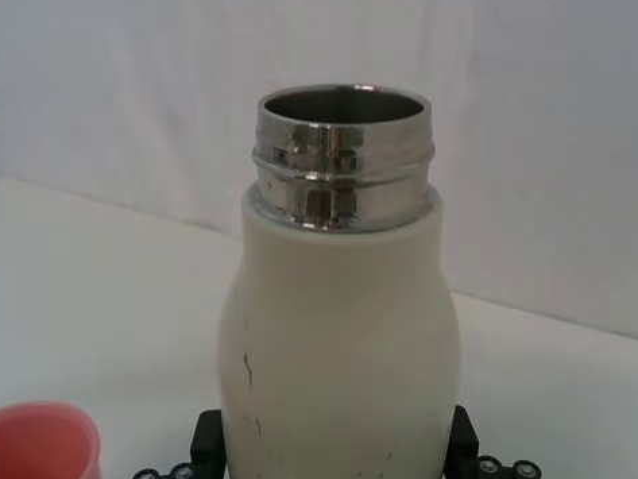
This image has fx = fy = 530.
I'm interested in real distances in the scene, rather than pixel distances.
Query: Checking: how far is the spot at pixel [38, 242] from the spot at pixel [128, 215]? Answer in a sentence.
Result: The straight-line distance between the spot at pixel [38, 242] and the spot at pixel [128, 215] is 0.096 metres.
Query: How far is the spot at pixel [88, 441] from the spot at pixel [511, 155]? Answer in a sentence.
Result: The actual distance between the spot at pixel [88, 441] and the spot at pixel [511, 155] is close to 0.317 metres.
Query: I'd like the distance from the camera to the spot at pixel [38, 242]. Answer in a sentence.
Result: The z-distance from the camera to the spot at pixel [38, 242] is 0.539 metres.
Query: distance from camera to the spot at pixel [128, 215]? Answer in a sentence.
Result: The spot at pixel [128, 215] sits 0.590 metres from the camera.
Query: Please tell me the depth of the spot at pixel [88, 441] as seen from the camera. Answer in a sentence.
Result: The spot at pixel [88, 441] has a depth from the camera of 0.213 metres.
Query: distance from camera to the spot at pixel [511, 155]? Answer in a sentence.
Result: The spot at pixel [511, 155] is at a depth of 0.377 metres.
